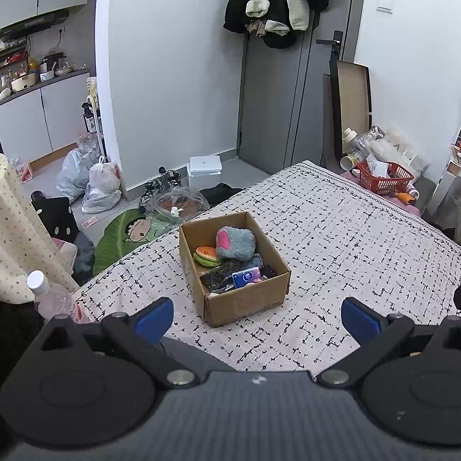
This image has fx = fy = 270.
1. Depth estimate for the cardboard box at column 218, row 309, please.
It's 0.417 metres away.
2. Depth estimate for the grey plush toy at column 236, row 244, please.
It's 0.506 metres away.
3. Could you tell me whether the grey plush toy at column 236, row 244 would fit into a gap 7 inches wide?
yes
